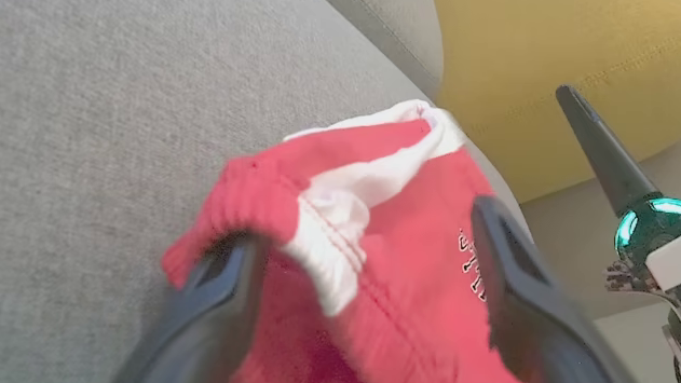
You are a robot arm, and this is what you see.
Seen from the camera, the spot at (x=0, y=145) lies at a depth of 126 mm.
From the viewpoint of this photo, the spot at (x=666, y=219) is 267 mm away.
The spot at (x=637, y=263) has a depth from the camera of 269 mm.
Relative to the camera, the spot at (x=612, y=99) sits at a depth of 698 mm.
